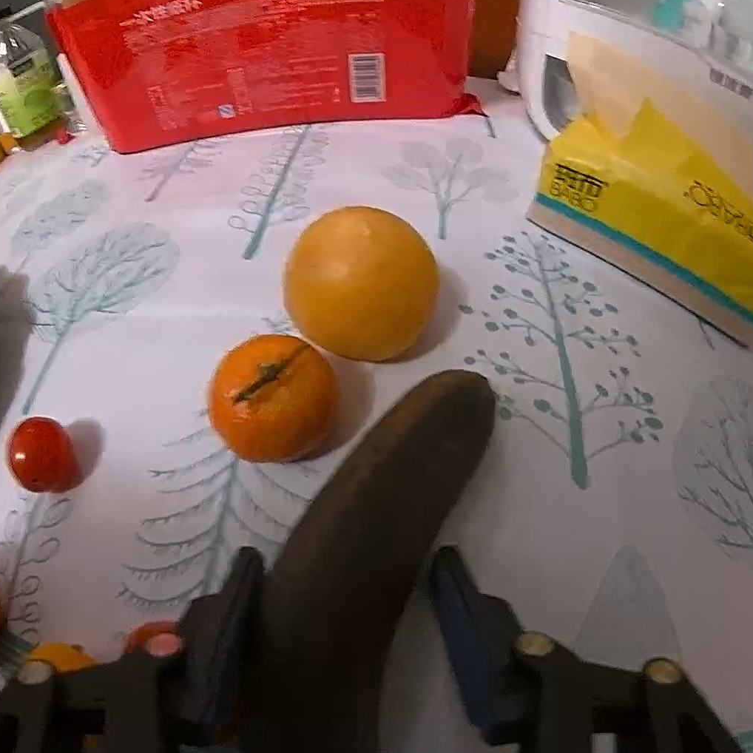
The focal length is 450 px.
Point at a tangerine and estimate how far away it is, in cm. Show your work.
Pixel: (273, 390)
Edge pixels: (208, 398), (337, 398)
Span in pixels = 337 - 208 = 129 px
Physical span: about 3.8 cm
Distance = focal length * physical span / span in pixels = 450 * 3.8 / 129 = 13.3 cm
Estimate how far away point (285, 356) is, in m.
0.122
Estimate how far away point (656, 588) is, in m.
0.117
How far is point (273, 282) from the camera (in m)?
0.187
